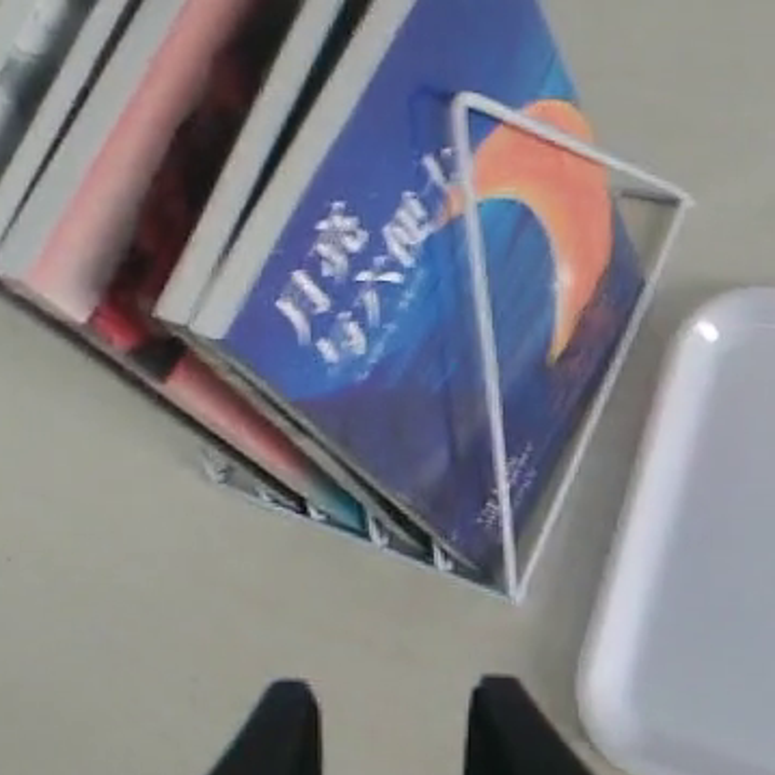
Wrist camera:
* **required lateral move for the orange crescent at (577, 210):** right
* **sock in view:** no
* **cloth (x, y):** no cloth in this image
